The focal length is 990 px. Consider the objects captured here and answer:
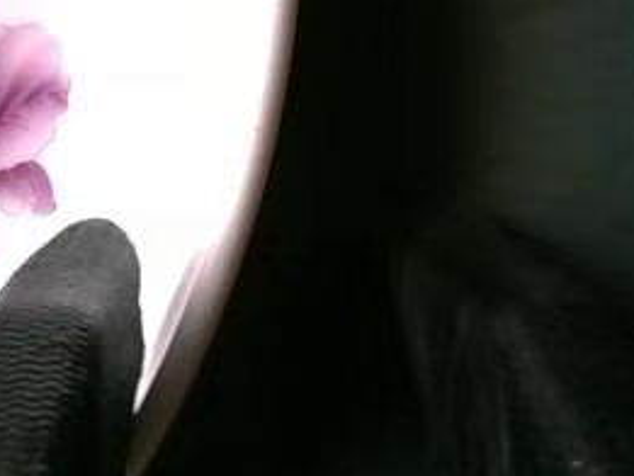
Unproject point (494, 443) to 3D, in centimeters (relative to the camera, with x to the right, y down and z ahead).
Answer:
(1.3, 1.6, 7.9)

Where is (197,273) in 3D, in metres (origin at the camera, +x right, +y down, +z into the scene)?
(-0.012, 0.003, 0.095)

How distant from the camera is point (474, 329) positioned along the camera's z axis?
0.272 feet

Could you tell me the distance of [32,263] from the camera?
8.8 centimetres

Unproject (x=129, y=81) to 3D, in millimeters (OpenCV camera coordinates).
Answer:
(-24, -20, 122)

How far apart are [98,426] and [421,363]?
1.36 inches

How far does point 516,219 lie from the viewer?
0.333ft

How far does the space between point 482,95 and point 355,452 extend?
39 mm

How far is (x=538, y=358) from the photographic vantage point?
0.076m

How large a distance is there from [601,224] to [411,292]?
0.020m

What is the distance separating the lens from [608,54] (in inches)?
3.98

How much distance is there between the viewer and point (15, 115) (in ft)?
0.421

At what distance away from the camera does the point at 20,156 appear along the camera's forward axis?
0.128m

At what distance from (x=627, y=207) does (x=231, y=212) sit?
38 millimetres

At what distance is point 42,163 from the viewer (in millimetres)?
128

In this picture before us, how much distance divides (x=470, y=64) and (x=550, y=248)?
21mm

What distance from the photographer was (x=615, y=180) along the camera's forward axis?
0.327 feet
